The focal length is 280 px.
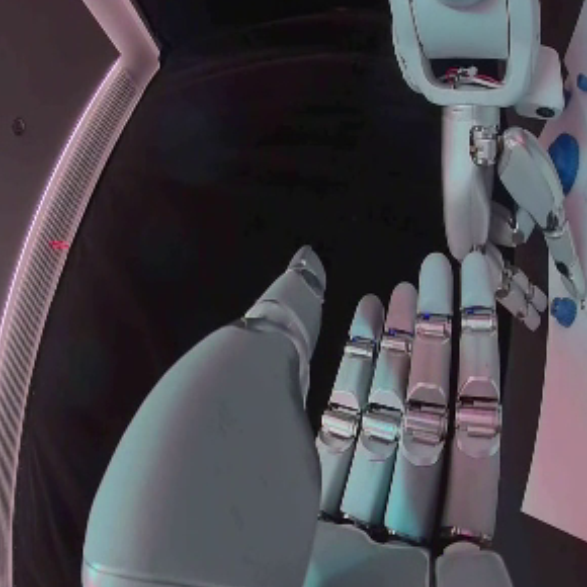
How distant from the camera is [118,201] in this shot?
0.874 meters

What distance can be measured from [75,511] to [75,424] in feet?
0.685

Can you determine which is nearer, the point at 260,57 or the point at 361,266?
the point at 361,266

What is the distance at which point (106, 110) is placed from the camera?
975 mm

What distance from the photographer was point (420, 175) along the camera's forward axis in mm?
593

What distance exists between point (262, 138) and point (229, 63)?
43.8cm

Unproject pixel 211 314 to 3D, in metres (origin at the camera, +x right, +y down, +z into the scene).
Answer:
(-0.190, 0.036, 0.624)

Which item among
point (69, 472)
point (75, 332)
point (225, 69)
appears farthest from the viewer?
point (225, 69)

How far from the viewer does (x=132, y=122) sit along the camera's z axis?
1045 millimetres

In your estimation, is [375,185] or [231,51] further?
[231,51]

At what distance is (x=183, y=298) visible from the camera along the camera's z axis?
0.660 m

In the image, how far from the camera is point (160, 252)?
0.731 m

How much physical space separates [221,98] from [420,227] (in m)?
0.748

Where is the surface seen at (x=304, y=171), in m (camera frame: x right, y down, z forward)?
(0.029, -0.248, 0.682)

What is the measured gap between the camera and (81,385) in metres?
0.652

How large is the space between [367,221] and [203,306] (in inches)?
15.94

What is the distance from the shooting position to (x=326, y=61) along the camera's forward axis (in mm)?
798

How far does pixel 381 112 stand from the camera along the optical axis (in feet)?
2.226

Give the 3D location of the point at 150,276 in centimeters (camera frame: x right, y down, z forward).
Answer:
(-39.5, -5.0, 71.3)

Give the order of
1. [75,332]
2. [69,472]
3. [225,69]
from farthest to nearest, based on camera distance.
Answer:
[225,69] → [75,332] → [69,472]

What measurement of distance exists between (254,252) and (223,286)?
96 millimetres

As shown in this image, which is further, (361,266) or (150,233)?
(150,233)

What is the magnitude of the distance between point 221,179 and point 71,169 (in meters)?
0.705
